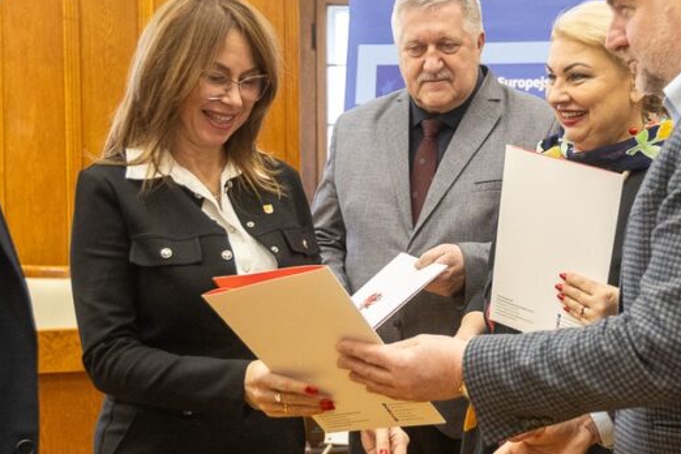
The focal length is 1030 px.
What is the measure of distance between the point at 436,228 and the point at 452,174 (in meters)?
0.14

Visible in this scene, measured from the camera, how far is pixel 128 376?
1.77 meters

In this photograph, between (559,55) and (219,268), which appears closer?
(219,268)

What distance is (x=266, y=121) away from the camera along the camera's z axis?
487 centimetres

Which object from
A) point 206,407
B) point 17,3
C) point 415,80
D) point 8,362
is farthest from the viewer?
point 17,3

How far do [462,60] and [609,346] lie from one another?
1.33 m

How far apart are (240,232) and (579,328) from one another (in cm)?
73

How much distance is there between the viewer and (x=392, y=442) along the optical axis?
223 centimetres

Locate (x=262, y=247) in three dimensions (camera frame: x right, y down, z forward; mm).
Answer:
(-150, 38, 1987)

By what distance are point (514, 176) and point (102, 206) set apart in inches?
31.2

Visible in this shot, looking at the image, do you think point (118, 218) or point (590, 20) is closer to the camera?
point (118, 218)

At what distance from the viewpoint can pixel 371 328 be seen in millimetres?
1567

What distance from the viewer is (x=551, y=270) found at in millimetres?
1967

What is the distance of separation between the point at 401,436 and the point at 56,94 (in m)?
3.01

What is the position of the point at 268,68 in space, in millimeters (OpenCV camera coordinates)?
(-140, -307, 1985)

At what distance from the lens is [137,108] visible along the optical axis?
1930 millimetres

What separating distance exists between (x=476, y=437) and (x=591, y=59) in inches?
32.1

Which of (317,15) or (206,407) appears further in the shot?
(317,15)

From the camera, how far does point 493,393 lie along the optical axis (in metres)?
1.51

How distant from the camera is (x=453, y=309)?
2519 mm

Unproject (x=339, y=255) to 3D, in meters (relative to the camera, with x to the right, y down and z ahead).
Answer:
(0.00, 0.07, 2.73)

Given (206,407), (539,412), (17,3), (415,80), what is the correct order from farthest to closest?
(17,3)
(415,80)
(206,407)
(539,412)

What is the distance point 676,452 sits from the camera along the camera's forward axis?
1.46 metres
